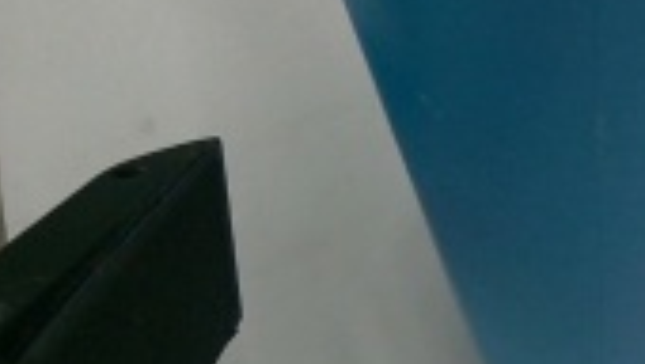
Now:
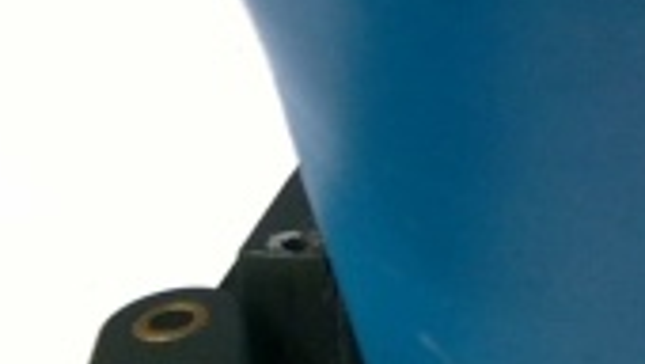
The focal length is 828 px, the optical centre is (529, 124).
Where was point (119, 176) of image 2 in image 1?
[158, 29]
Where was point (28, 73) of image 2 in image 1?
out of view
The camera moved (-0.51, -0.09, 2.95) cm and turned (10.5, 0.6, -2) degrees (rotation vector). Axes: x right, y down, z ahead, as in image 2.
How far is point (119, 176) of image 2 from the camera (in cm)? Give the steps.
Same point in image 1: (158, 29)
Lens distortion: small
With the camera's turn undone = (158, 29) rotated by (-10.5, -0.6, 2) degrees = (151, 168)
Parallax in x = 151 - 119 = 32 px
Pixels from centre = 151 - 529 = -378 px
Depth = (focal length * move right - pixels from centre * move ahead) / parallax = (828 * (-0.51) - (-378) * 2.95) / 32 = (-422.28 - (-1115.1)) / 32 = 692.82 / 32 = 21.7 cm
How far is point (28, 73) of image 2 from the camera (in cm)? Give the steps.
Same point in image 1: out of view, so can't triangulate
Depth ≈ 24.3 cm
